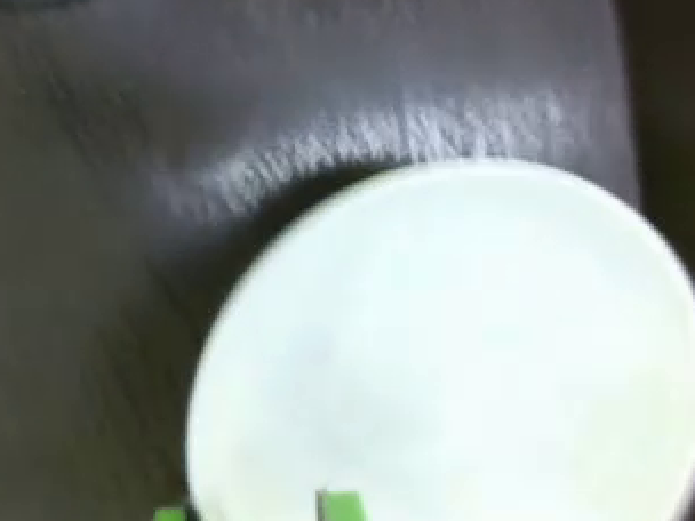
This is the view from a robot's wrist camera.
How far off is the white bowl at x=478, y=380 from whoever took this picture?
Around 18.1 centimeters.
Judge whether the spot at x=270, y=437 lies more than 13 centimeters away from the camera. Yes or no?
yes
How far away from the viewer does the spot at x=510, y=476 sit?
The camera is 18.3 centimeters from the spot at x=510, y=476.
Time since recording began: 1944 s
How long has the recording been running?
1944 seconds
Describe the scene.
A round white dish sits on a dark, slightly shiny surface, with light reflecting just behind it. Two bright green tips, probably the gripper's, show at the bottom edge. The picture is somewhat blurry.
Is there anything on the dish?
No food or other item can be seen resting on it, though its lower part is cut off by the frame.
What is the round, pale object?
It looks like a white plate or shallow bowl.
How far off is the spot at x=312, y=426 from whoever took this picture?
It's roughly 17.8 centimeters from the lens.
